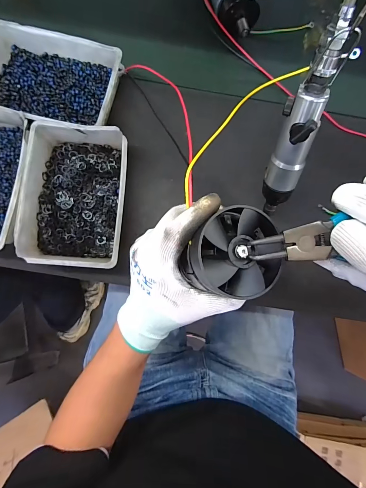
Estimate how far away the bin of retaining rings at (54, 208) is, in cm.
39.8
